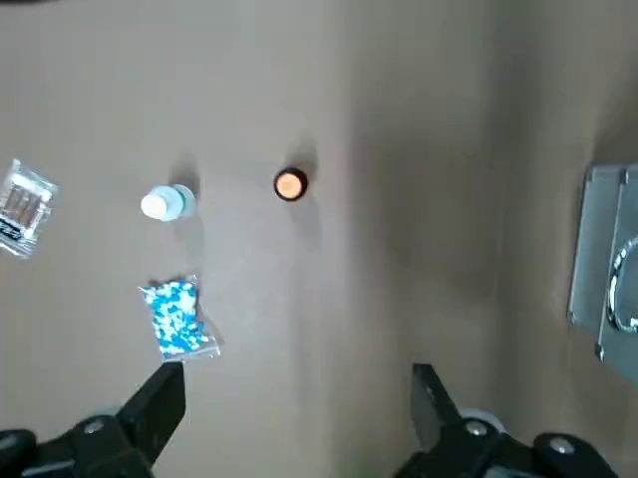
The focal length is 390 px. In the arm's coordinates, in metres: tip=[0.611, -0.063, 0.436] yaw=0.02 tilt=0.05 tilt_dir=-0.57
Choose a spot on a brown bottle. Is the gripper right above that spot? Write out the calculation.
Brown bottle: pixel (290, 183)
Where the gripper would land: (308, 234)
Error right in the picture ≈ -0.021 m
Error up in the picture ≈ 0.074 m
Picture right, in the arm's axes = (cos(yaw), sin(yaw)) = (cos(0.02), sin(0.02)) = (1.000, 0.020)
Picture up, in the arm's axes = (-sin(yaw), cos(yaw)) = (-0.020, 1.000)
Move = error right × picture right + error up × picture up = -0.021 × (1.000, 0.020) + 0.074 × (-0.020, 1.000) = (-0.022, 0.074) m
Target = tip + move = (0.611, -0.063) + (-0.022, 0.074) = (0.589, 0.011) m
Distance to move = √((-0.022)² + 0.074²) = 0.077 m
Lined up (within 0.02 m)? 0.077 ≥ 0.02, so no
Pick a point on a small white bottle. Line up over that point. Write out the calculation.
Small white bottle: pixel (167, 202)
Where the gripper would land: (308, 234)
Error right in the picture ≈ -0.178 m
Error up in the picture ≈ 0.052 m
Picture right, in the arm's axes = (cos(yaw), sin(yaw)) = (cos(0.02), sin(0.02)) = (1.000, 0.020)
Picture up, in the arm's axes = (-sin(yaw), cos(yaw)) = (-0.020, 1.000)
Move = error right × picture right + error up × picture up = -0.178 × (1.000, 0.020) + 0.052 × (-0.020, 1.000) = (-0.179, 0.048) m
Target = tip + move = (0.611, -0.063) + (-0.179, 0.048) = (0.432, -0.015) m
Distance to move = √((-0.179)² + 0.048²) = 0.185 m
Lined up before the move (within 0.02 m)? 0.185 ≥ 0.02, so no
